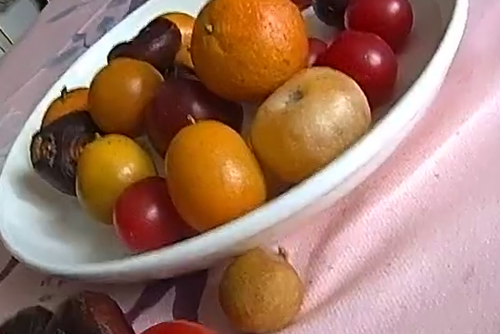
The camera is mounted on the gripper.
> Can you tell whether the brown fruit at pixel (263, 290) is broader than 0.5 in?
Yes
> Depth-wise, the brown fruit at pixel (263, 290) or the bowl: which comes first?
The brown fruit
